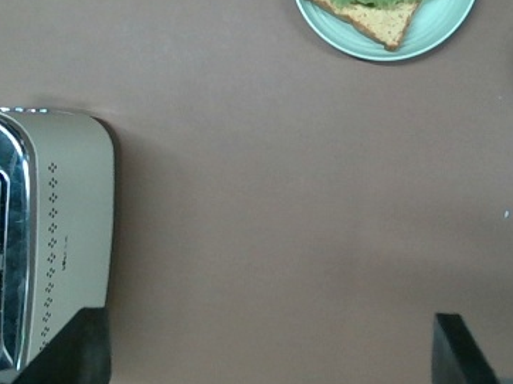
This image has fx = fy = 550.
How far forward must the end effector still travel before its fingertips come level with the toaster?
around 285 millimetres
How big is the sideways gap from the hand to the toaster, and which way?
229 millimetres to the left
